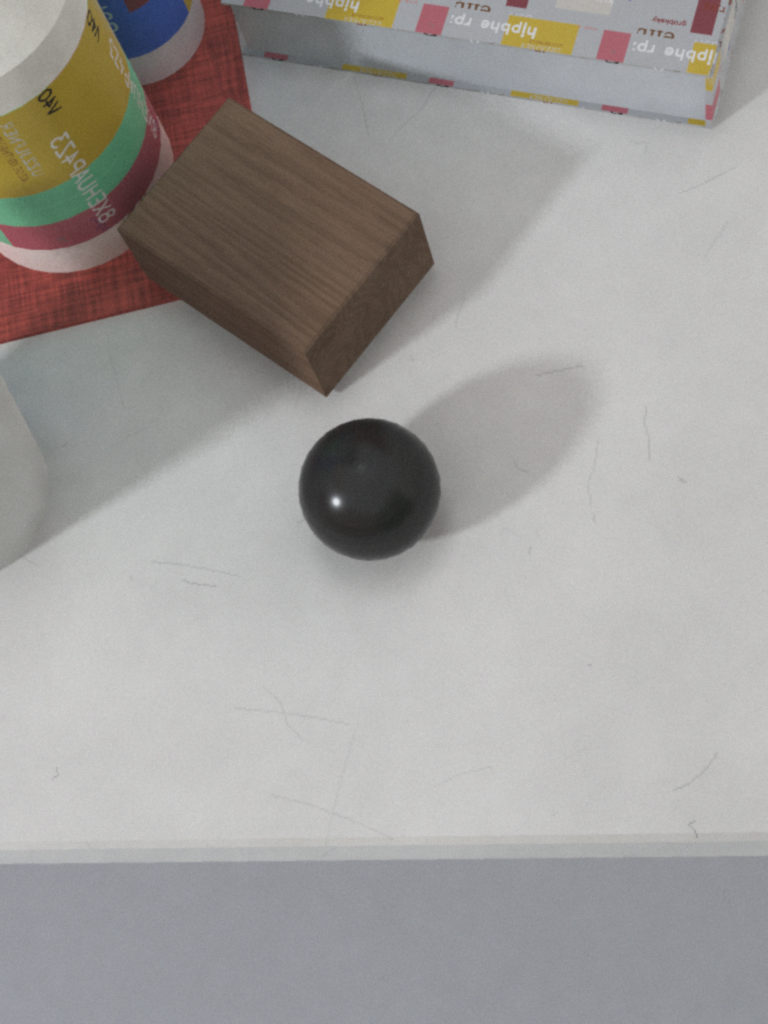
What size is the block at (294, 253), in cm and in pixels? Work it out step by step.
Physical size ≈ 7.9 cm
Edge pixels: (169, 169), (390, 317)
Size in pixels = √((390 - 169)² + (317 - 169)²) = 266 px
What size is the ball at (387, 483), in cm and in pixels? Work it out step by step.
Physical size ≈ 3.9 cm
Edge pixels: (302, 512), (436, 467)
Size in pixels = √((436 - 302)² + (512 - 467)²) = 141 px
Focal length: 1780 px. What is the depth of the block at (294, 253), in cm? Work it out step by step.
Depth = focal length · physical size / size in pixels = 1780 · 7.9 / 266 = 52.9 cm
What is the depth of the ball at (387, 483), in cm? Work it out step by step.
Depth = focal length · physical size / size in pixels = 1780 · 3.9 / 141 = 49.2 cm
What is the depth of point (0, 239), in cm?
54.8
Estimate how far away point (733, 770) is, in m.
0.47
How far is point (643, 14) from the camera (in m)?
0.53
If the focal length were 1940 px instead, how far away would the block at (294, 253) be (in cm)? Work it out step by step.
Depth = focal length · physical size / size in pixels = 1940 · 7.9 / 266 = 57.6 cm
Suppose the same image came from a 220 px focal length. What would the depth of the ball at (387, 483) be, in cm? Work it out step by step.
Depth = focal length · physical size / size in pixels = 220 · 3.9 / 141 = 6.1 cm
